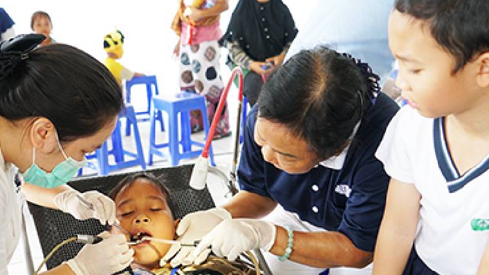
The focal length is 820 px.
- Which of the two, the woman in navy polo shirt seen at (307, 184) or the green surgical mask, is further from the camera?
- The woman in navy polo shirt
- What's the distance from my viewpoint to the white latex glove seen at (238, 237) in m?
- About 1.52 m
